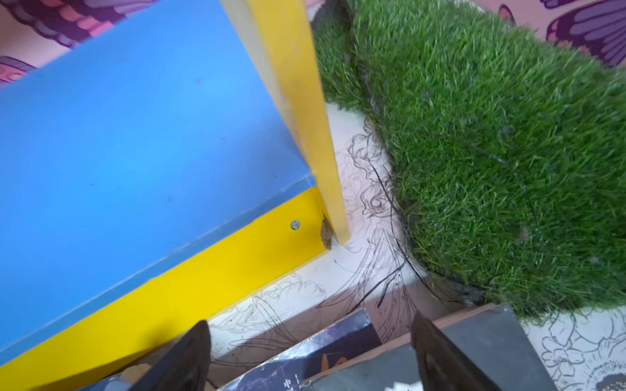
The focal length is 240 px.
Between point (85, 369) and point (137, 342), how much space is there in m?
0.055

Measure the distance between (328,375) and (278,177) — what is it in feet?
0.439

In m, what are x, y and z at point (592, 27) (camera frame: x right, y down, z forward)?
(0.314, -0.176, 0.272)

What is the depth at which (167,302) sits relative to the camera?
9.48 inches

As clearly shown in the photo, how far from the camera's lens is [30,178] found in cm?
14.3

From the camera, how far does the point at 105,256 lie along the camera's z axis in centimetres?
11.2

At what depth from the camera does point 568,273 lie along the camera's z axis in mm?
181

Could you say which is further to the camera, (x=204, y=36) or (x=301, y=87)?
(x=204, y=36)

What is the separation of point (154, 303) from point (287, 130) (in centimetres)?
23.5

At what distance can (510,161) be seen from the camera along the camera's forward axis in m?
0.195

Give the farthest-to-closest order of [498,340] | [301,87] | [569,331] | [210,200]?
[569,331], [498,340], [210,200], [301,87]

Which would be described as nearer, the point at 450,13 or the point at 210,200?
the point at 210,200

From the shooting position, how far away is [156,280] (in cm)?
25.1

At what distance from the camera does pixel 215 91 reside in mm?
141

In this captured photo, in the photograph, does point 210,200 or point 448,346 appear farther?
point 210,200

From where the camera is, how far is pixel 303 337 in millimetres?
214

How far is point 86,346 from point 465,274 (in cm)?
36.5

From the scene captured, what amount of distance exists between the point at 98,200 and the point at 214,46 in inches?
4.35

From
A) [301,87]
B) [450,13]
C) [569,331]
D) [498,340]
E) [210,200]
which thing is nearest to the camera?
[301,87]

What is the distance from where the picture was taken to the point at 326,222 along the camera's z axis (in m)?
0.237

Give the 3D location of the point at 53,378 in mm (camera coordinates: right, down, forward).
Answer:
(-255, 168, 232)

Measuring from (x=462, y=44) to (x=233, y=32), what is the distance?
18.8 centimetres

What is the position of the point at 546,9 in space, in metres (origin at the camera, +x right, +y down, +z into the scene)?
(0.292, -0.217, 0.302)
